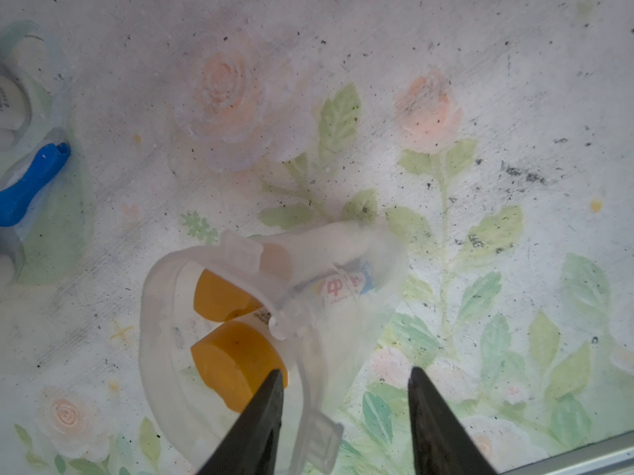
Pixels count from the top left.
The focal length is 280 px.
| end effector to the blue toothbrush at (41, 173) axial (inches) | 6.6 |
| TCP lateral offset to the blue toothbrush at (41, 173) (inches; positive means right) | -10.2 |
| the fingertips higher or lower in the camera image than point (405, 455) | higher |
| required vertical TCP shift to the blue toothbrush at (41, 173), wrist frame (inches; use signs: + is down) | -0.8 |
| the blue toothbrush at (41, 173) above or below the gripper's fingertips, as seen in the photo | above |
